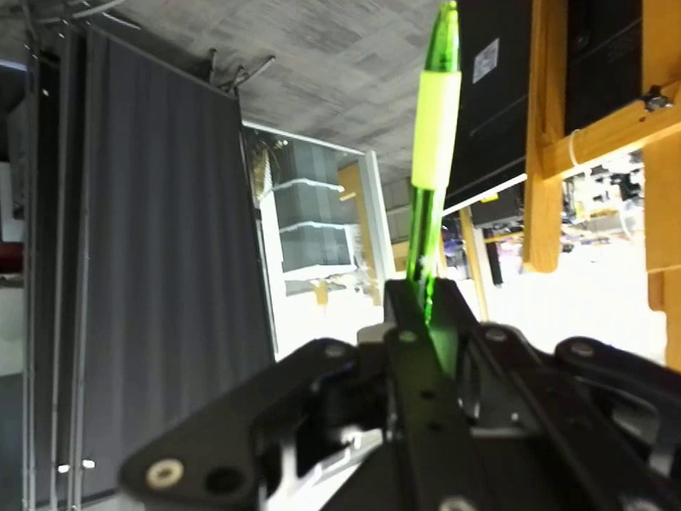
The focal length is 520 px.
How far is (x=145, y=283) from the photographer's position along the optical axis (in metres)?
2.005

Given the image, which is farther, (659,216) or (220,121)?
(220,121)

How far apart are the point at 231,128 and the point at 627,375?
2629 mm

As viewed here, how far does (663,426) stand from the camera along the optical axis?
106 millimetres

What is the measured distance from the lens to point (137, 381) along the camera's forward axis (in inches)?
74.90

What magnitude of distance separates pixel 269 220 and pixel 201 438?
11.370ft

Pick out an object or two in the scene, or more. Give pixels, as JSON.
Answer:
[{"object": "pen", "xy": [436, 128]}]

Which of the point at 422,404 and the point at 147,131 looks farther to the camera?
the point at 147,131

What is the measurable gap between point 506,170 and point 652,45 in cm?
39.7

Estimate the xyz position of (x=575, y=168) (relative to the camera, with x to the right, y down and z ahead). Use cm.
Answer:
(38.2, -14.2, 86.2)

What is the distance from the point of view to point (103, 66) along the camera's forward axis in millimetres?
2041

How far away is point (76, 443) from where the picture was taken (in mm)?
1695

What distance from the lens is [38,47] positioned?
6.757ft

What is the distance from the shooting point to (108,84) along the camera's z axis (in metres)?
2.042

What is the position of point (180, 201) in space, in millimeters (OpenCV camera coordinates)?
(-692, -235, 2230)

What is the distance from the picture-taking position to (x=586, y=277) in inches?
206.55

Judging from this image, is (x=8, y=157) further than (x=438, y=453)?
Yes

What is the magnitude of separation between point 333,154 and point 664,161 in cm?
333.4
